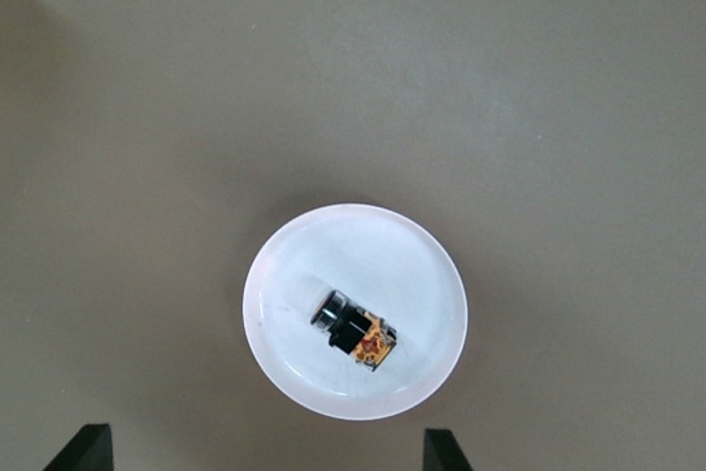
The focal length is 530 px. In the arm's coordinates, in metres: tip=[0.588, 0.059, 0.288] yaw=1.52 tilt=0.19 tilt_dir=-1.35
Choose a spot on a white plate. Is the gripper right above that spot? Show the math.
White plate: at (363, 251)
Going straight down, the gripper lands at: (354, 263)
Offset right in the image ≈ 0.007 m
Offset up in the image ≈ 0.010 m
Image right, in the arm's axes = (cos(yaw), sin(yaw)) = (cos(1.52), sin(1.52)) = (0.051, 0.999)
Image up, in the arm's axes = (-sin(yaw), cos(yaw)) = (-0.999, 0.051)
Move = offset right × image right + offset up × image up = 0.007 × (0.051, 0.999) + 0.010 × (-0.999, 0.051) = (-0.010, 0.008) m
Goal = tip + move = (0.588, 0.059) + (-0.010, 0.008) = (0.578, 0.067) m
Distance to move = √((-0.010)² + 0.008²) = 0.013 m
Lined up (within 0.02 m)? 0.013 < 0.02, so yes
